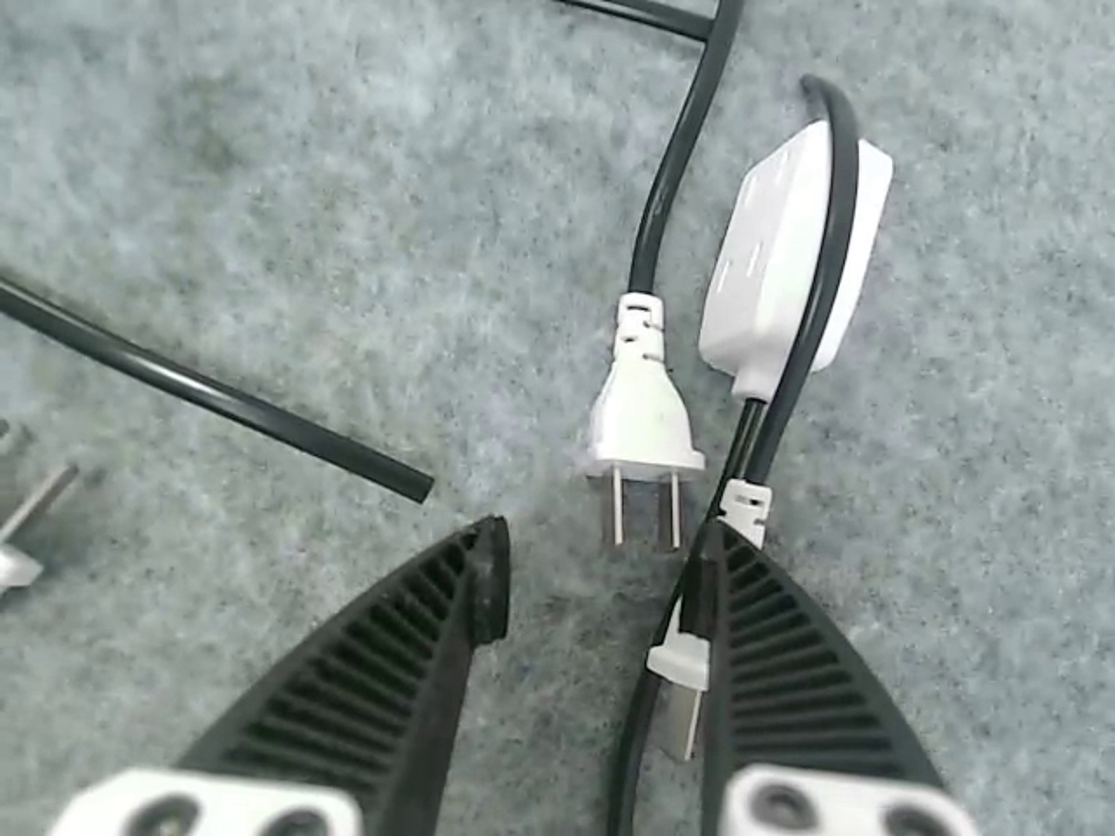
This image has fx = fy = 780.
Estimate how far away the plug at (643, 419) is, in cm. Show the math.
Real size ≈ 2.0 cm
Edges: (589, 419), (689, 419)
Size in pixels = 689 - 589 = 100 px
Depth = focal length · real size / size in pixels = 780 · 2.0 / 100 = 15.6 cm
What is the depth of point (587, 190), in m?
0.166
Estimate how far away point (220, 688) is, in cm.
12.8
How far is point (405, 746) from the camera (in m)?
0.084
